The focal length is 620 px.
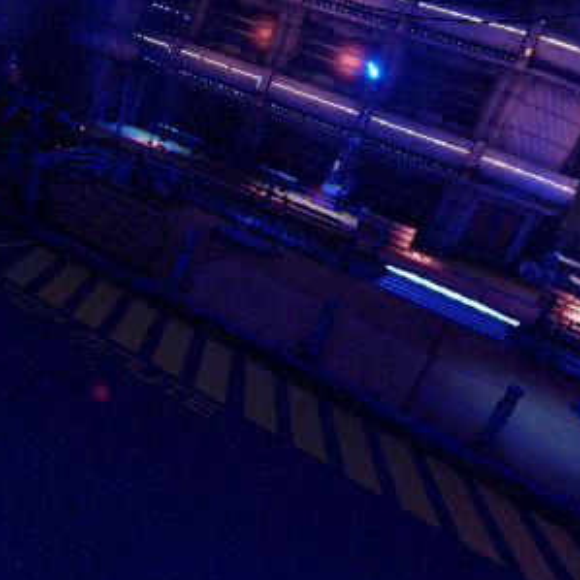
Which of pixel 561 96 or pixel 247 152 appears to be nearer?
pixel 561 96

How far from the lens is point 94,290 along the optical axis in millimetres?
10012

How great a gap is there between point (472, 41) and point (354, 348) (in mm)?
19463

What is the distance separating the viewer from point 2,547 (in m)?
4.51

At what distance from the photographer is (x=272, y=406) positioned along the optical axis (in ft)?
28.5

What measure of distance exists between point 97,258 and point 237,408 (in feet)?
14.7

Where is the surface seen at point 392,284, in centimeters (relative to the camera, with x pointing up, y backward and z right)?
(15, -1954, 296)

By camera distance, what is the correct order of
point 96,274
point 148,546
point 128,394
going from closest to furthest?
point 148,546, point 128,394, point 96,274

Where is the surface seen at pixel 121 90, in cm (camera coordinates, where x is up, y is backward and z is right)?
(962, -2932, -825)

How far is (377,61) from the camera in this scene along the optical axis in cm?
2847

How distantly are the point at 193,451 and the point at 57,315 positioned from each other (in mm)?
3218

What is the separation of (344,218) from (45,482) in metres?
23.4

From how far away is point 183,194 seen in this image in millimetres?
17643

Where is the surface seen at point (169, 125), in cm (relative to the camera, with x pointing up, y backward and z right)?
(855, -3194, -640)

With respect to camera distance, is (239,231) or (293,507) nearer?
(293,507)

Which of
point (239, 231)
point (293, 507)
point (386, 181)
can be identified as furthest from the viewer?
point (386, 181)

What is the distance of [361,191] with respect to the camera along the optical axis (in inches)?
1173

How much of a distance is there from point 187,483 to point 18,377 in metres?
2.34

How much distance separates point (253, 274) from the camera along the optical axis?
13.9m

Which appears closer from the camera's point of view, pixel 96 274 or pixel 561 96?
pixel 96 274

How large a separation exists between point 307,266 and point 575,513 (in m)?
9.03

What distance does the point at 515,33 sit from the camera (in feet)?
84.9

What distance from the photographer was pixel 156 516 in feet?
18.4
